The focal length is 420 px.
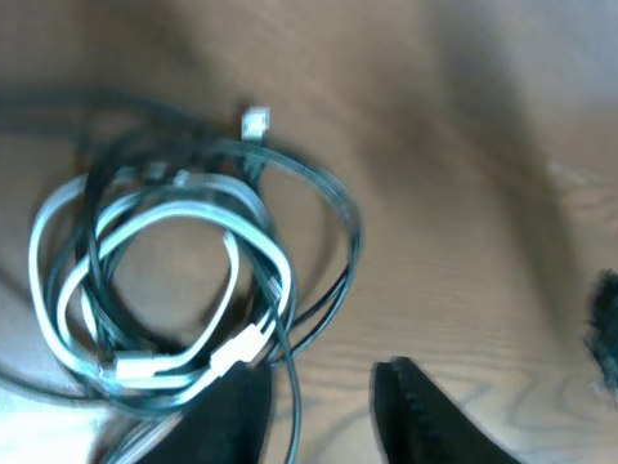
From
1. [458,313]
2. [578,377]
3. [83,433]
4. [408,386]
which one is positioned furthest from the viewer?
[578,377]

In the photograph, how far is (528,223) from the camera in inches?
16.04

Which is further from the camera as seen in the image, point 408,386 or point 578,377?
point 578,377

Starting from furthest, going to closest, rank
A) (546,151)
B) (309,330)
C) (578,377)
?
(578,377)
(546,151)
(309,330)

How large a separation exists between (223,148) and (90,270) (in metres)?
0.091

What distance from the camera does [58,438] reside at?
0.614 ft

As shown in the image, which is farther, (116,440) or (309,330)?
(309,330)

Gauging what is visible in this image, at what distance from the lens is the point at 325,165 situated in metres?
0.268

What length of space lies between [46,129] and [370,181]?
18.9 centimetres

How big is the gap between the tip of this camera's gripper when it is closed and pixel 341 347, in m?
0.188

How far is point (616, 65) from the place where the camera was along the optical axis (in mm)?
524

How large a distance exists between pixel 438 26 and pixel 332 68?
0.392 feet

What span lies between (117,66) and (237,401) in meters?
0.181

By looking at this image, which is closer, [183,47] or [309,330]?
[183,47]

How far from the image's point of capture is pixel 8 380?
177 mm

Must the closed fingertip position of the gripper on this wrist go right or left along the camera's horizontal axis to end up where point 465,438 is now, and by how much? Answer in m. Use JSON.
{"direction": "right", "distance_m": 0.022}

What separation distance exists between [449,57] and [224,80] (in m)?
0.203

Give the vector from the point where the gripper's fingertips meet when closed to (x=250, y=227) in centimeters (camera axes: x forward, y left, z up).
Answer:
(12.0, 3.1, 3.6)

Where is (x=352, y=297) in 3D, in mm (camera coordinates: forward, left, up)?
(282, -29, -44)

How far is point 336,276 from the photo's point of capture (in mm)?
274

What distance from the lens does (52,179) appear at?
0.185 metres

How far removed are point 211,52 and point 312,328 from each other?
0.170 metres

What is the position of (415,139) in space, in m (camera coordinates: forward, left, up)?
(0.314, -0.080, 0.070)

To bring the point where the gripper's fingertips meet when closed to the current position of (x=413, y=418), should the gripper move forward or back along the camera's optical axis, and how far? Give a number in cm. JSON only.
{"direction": "back", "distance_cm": 2.9}

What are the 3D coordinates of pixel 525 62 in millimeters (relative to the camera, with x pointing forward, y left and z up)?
(401, -212, 166)

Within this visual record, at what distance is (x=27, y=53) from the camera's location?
0.588ft

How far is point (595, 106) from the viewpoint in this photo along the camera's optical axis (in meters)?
0.491
